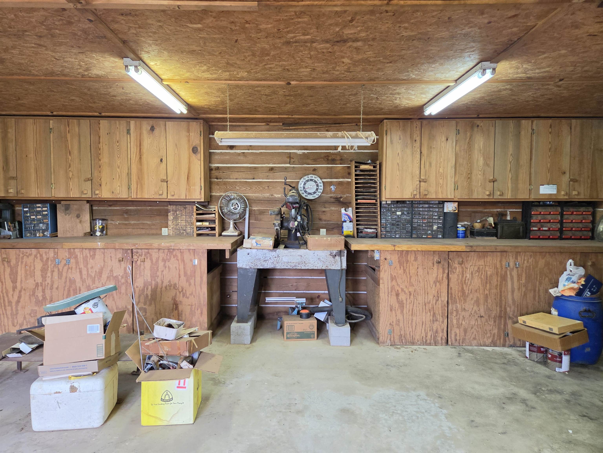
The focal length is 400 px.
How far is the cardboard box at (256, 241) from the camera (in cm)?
411.0
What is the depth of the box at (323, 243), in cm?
424.7
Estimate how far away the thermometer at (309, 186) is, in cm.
489.0
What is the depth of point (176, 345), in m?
2.774
